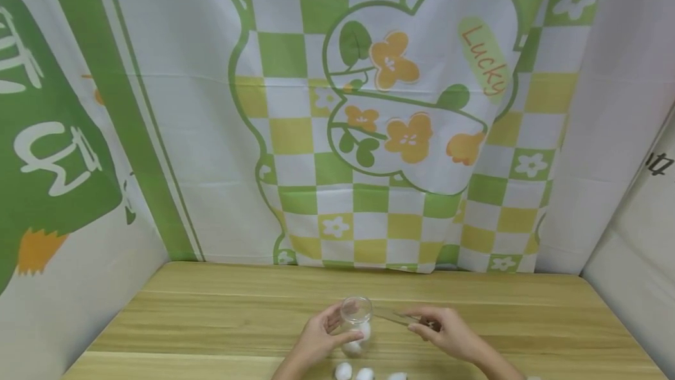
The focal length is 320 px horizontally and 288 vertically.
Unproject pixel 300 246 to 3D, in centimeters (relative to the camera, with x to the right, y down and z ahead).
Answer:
(-8.1, 14.1, 71.3)

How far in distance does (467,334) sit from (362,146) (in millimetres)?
377

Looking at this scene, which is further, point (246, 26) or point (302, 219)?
point (302, 219)

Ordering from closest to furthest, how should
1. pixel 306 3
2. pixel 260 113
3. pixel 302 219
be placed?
pixel 306 3 → pixel 260 113 → pixel 302 219

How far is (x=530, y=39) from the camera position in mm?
474

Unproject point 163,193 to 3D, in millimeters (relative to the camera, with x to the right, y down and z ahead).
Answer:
(-352, 9, 689)

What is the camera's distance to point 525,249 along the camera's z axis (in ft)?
2.184

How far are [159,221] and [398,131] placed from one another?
1.825 ft

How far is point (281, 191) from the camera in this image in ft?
2.055

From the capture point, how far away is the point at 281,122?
0.564 meters

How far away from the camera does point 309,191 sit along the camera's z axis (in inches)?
24.73

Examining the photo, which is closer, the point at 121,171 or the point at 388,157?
the point at 388,157

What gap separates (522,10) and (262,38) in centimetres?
38.3

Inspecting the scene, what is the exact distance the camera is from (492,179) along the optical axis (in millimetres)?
603

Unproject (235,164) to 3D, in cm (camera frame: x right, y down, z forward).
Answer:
(-18.8, -5.2, 61.4)

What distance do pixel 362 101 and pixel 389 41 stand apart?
0.353ft

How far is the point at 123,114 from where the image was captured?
23.93 inches

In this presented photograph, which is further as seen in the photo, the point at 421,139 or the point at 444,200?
the point at 444,200

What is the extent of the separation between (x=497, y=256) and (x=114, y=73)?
2.714 feet

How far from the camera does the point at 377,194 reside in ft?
2.064

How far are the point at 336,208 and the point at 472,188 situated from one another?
11.33 inches

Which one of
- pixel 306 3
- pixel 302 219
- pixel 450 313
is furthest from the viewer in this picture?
pixel 302 219

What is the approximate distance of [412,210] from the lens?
62.7cm
